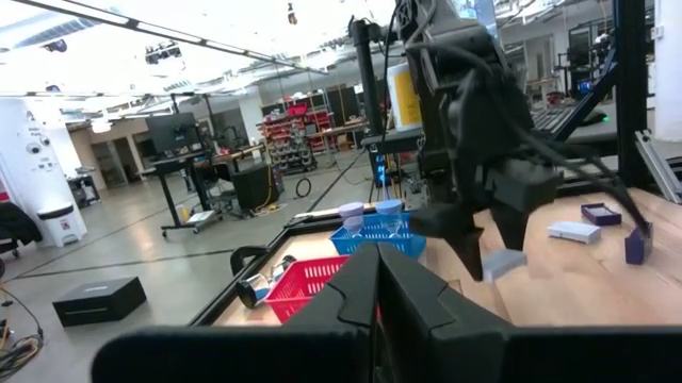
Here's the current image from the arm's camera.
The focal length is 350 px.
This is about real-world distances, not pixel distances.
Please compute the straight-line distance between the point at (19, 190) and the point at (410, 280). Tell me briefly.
Approximately 182.4 inches.
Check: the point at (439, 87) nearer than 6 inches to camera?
no
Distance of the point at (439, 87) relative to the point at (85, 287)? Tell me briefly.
Close to 108.5 inches.
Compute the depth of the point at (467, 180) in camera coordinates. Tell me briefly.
About 14.5 inches.
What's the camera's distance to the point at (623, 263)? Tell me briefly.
Around 16.1 inches.
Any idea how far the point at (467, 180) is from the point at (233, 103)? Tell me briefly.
Just about 179.1 inches.
